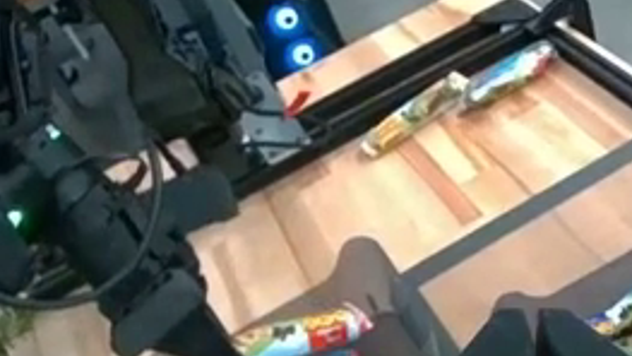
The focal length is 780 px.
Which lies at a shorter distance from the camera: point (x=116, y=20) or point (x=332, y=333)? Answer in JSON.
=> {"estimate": "point (x=332, y=333)"}
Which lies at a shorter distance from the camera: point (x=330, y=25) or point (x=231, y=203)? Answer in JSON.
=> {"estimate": "point (x=231, y=203)"}
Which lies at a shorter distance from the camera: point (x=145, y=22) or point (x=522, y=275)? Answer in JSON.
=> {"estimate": "point (x=522, y=275)"}
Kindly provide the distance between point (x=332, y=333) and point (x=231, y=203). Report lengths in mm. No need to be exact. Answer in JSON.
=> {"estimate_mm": 128}
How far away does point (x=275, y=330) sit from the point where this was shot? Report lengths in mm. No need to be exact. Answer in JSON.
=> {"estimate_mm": 586}
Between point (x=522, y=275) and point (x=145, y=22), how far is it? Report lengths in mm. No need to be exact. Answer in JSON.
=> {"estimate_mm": 396}
